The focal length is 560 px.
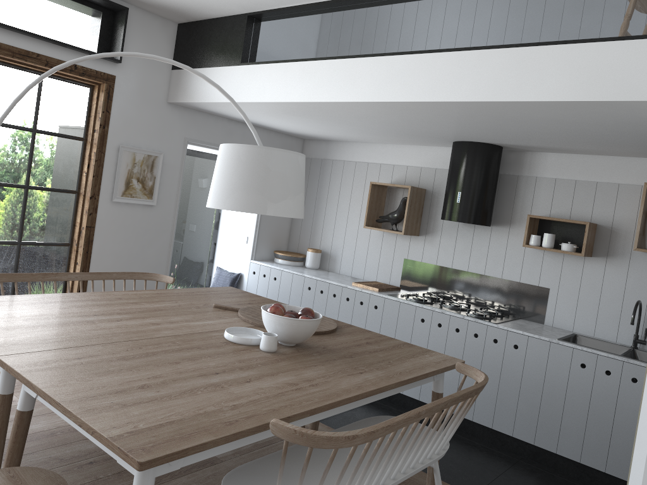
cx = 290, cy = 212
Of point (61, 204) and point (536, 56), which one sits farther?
point (61, 204)

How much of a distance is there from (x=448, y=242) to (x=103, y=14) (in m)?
3.56

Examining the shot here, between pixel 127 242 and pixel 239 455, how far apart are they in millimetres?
2288

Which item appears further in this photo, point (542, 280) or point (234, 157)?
point (542, 280)

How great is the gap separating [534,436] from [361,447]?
221 cm

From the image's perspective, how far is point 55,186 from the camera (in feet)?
14.5

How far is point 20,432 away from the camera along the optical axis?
6.75 feet

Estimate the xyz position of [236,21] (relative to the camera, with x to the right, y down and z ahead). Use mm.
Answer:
(-435, -1508, 4396)

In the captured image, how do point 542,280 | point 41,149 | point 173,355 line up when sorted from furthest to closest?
point 542,280, point 41,149, point 173,355

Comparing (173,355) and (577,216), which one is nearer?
(173,355)

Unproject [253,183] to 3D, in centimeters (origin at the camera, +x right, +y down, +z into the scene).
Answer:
(-16, -12, 235)

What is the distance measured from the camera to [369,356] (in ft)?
9.21

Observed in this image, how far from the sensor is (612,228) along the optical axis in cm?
427

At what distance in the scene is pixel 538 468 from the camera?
3880mm

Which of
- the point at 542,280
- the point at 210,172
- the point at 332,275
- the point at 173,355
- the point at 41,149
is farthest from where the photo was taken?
the point at 210,172

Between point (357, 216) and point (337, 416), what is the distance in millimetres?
2164

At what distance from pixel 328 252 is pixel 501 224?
1.88 meters

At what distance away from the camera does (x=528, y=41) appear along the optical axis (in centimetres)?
298

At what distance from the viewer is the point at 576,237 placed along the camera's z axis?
14.5ft

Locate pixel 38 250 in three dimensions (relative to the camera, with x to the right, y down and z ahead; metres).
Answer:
(-1.98, 0.30, 4.38)

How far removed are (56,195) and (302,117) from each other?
207 centimetres

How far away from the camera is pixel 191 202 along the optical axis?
6025 millimetres

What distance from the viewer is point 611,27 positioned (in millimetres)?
2724
